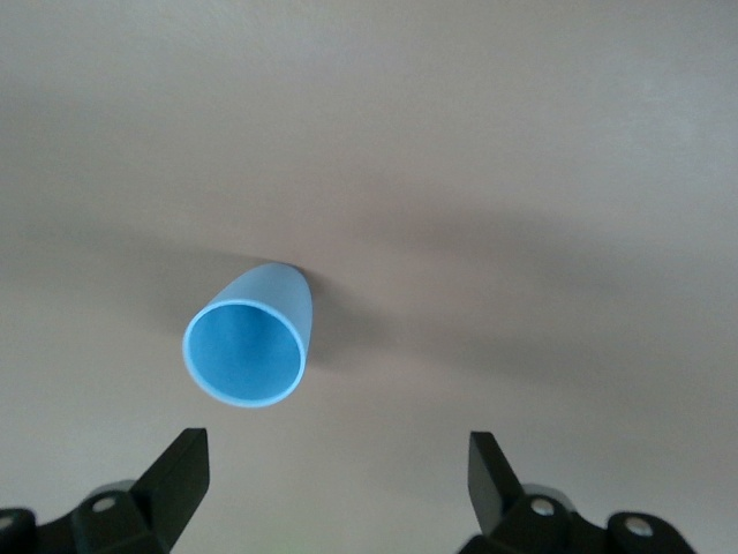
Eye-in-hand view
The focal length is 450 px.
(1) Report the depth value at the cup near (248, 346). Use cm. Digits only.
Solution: 34.4
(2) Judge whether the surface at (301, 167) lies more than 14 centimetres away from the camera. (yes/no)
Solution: Yes
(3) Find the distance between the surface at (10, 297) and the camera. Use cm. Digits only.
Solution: 38.5
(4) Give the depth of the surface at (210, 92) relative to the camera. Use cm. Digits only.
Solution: 32.1
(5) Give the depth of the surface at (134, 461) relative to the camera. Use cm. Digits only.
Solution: 45.0
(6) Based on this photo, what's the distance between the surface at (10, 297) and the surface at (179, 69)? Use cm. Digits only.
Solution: 25.1
